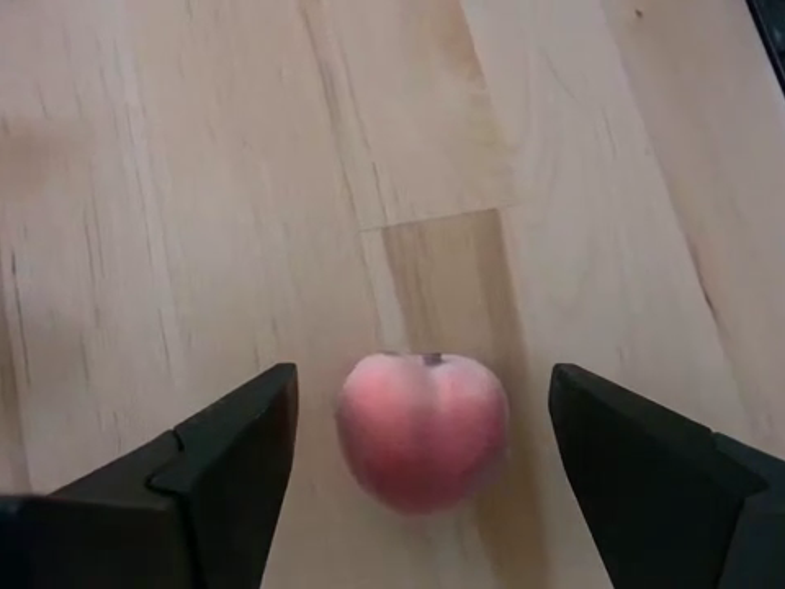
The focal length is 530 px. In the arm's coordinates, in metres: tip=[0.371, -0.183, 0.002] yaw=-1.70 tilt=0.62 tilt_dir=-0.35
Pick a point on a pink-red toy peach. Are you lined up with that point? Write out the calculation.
Pink-red toy peach: at (422, 429)
Where the gripper would land if lowered vertically: (435, 392)
Error right in the picture ≈ -0.005 m
Error up in the picture ≈ -0.008 m
Picture right, in the arm's axes = (cos(yaw), sin(yaw)) = (cos(-1.70), sin(-1.70)) = (-0.129, -0.992)
Picture up, in the arm's axes = (-sin(yaw), cos(yaw)) = (0.992, -0.129)
Move = error right · picture right + error up · picture up = -0.005 · (-0.129, -0.992) + (-0.008) · (0.992, -0.129) = (-0.007, 0.006) m
New position = tip + move = (0.371, -0.183) + (-0.007, 0.006) = (0.364, -0.177) m
Length of the move = √((-0.007)² + 0.006²) = 0.009 m
Lined up (within 0.02 m)? 0.009 < 0.02, so yes
